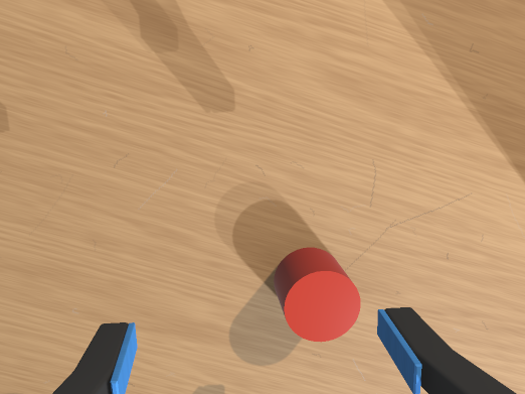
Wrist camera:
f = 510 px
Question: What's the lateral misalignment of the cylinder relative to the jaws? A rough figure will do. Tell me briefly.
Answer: Just about 29 millimeters right.

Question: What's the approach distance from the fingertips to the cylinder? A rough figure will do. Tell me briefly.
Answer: It's 46 millimeters.

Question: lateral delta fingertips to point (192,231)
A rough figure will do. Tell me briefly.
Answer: Should be 24 millimeters left.

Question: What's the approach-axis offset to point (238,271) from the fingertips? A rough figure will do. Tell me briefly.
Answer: 74 millimeters forward.

